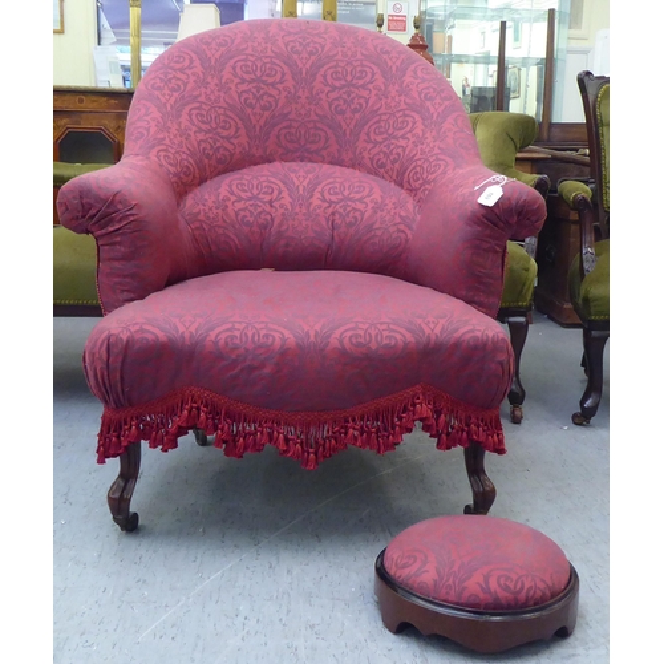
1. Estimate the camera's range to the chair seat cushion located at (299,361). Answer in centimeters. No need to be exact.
Somewhere near 186 centimeters.
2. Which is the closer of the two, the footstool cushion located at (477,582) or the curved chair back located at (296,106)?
The footstool cushion is the nearer one.
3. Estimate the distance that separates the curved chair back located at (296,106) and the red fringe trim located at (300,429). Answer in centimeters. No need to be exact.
Straight line: 74 centimeters.
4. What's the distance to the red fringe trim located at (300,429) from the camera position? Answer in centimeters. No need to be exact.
190 centimeters.
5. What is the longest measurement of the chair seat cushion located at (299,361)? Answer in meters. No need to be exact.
close to 0.68 meters
